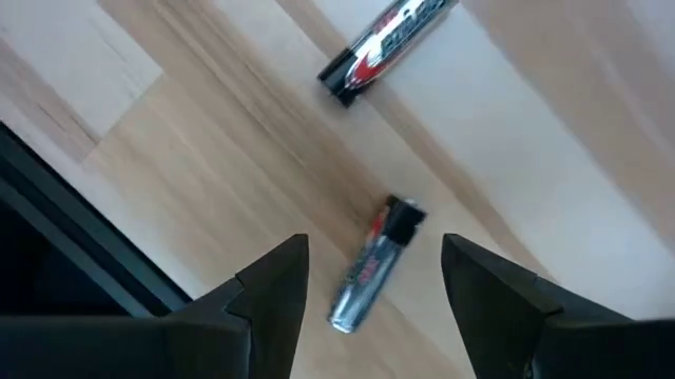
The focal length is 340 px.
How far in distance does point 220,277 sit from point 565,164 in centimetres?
13.3

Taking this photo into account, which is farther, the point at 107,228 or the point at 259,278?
the point at 107,228

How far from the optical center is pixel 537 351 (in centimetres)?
6.1

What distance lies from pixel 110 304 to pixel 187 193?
5.3cm

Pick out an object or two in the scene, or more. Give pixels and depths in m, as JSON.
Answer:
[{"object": "battery", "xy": [375, 266], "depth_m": 0.117}]

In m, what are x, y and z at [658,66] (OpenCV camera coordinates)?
(0.107, -0.042, 0.114)

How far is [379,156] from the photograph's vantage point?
12.1cm

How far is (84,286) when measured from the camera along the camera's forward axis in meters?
0.127

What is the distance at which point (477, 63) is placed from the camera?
0.115 metres

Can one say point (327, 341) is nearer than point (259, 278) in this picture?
No

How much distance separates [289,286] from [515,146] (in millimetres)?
91

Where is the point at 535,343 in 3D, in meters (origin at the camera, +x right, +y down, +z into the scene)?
(0.035, 0.028, 0.061)

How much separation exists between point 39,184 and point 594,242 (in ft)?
0.668

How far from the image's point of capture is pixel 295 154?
121 mm

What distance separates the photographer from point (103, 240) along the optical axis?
125 mm

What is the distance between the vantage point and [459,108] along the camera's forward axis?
11.7 cm

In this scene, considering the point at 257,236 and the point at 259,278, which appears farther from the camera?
the point at 257,236

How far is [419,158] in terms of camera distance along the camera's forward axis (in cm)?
12.1
